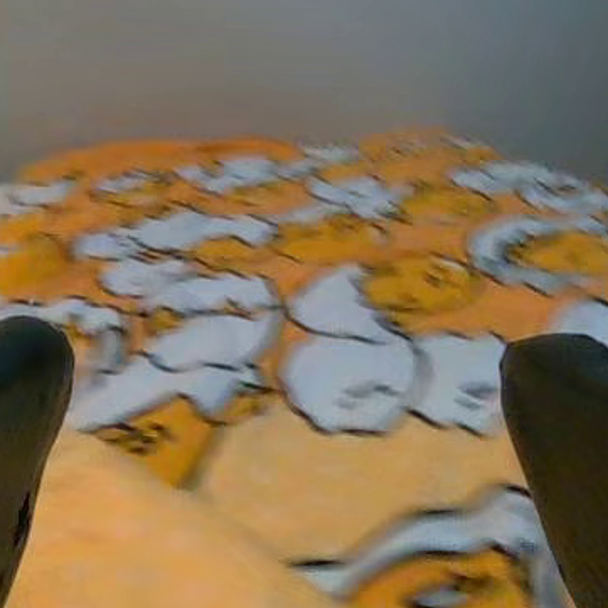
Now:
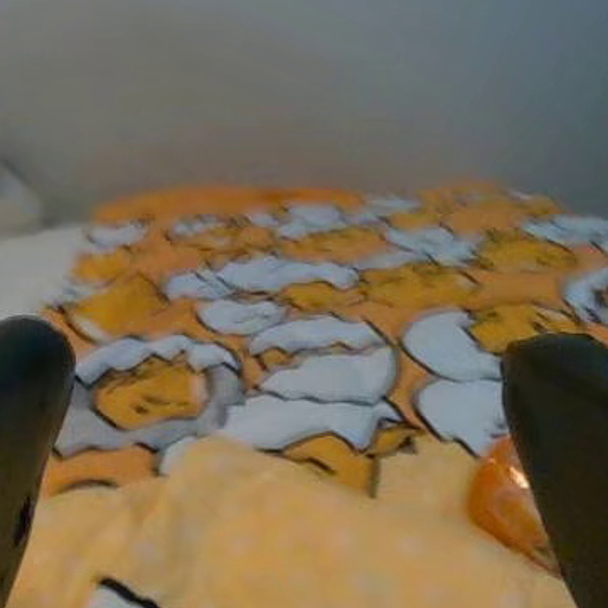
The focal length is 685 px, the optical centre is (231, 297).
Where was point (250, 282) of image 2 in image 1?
[162, 240]
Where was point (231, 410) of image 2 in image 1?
[100, 377]
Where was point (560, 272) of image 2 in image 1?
[473, 222]
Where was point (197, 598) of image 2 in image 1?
out of view
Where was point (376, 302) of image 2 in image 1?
[283, 258]
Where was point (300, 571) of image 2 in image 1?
[84, 558]
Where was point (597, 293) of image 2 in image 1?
[502, 245]
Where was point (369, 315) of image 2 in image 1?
[271, 272]
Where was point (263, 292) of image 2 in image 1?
[173, 250]
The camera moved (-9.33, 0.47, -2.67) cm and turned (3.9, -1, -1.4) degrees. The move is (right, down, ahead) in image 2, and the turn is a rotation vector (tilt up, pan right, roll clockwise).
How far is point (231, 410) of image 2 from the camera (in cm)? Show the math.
Match in image 1: (100, 377)
Lens distortion: small
Corrected for the turn = (100, 377) rotated by (-3.9, 1, 1.4) degrees = (109, 421)
Shift in x = 109 - 231 = -122 px
Pixels from centre = 109 - 231 = -122 px
Depth = (focal length * move right - pixels from centre * move ahead) / shift = (685 * (-9.33) - (-122) * (-2.67)) / (-122) = (-6391.05 - 325.74) / (-122) = -6716.79 / (-122) = 55.1 cm
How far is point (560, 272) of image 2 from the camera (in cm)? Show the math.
Match in image 1: (473, 222)
Lens distortion: small
Corrected for the turn = (473, 222) rotated by (-3.9, 1, 1.4) degrees = (487, 275)
Shift in x = 487 - 560 = -73 px
Pixels from centre = 487 - 231 = 256 px
Depth = (focal length * move right - pixels from centre * move ahead) / shift = (685 * (-9.33) - 256 * (-2.67)) / (-73) = (-6391.05 - (-683.52)) / (-73) = -5707.53 / (-73) = 78.2 cm
